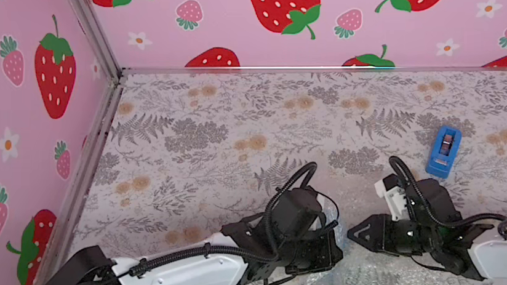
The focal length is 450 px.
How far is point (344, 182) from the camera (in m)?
1.015
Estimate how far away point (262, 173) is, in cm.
103.5
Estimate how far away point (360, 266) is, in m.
0.891
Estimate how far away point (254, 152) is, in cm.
106.9
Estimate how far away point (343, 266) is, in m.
0.890
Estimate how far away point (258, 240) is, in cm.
65.5
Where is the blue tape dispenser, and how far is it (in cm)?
(445, 146), 102.6 cm
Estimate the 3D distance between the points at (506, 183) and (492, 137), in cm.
13.1
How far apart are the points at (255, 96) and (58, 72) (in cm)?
46.3
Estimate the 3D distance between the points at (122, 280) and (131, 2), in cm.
81.9
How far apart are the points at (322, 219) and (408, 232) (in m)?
0.189
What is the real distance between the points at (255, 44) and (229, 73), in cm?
11.3
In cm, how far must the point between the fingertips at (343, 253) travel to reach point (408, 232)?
13.3
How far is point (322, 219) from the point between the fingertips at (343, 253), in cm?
18.3
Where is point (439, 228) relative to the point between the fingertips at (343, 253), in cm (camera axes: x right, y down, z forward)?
14.2, -7.9, -12.2
